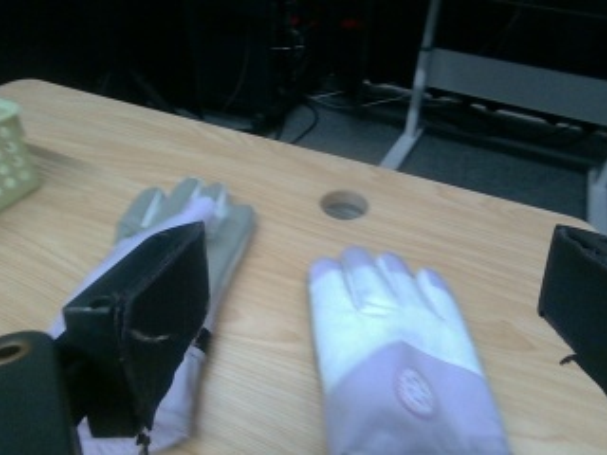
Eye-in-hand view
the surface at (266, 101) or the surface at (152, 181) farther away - The surface at (266, 101).
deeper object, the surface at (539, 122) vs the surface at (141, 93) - The surface at (539, 122).
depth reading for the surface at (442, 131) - 1.81 meters.
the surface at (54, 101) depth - 0.59 meters.
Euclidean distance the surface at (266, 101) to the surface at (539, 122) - 1.31 meters.
